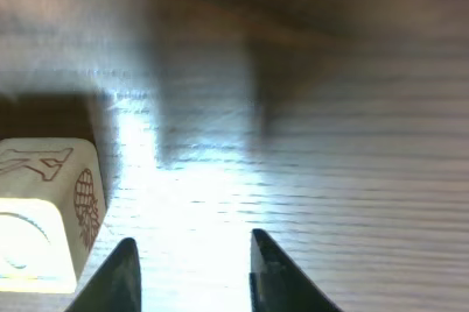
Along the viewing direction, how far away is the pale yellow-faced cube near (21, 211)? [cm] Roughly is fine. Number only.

9

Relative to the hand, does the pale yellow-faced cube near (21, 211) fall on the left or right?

left

